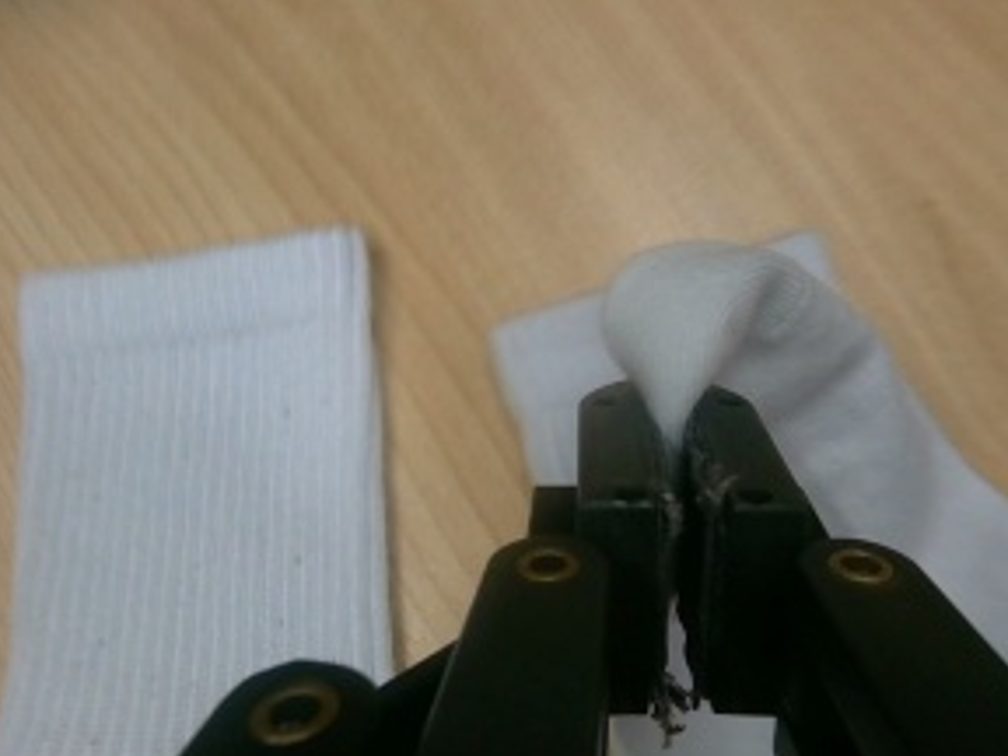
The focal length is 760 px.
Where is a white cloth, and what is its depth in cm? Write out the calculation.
Position in the image: (204, 565)
Endpoints: (17, 539), (381, 524)
Span in pixels = √((381 - 17)² + (539 - 524)²) = 364 px
Real span ≈ 7.2 cm
Distance = focal length · real span / span in pixels = 760 · 7.2 / 364 = 15.0 cm
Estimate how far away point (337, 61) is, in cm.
18.2
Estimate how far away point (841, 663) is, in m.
0.062
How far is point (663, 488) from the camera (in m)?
0.082
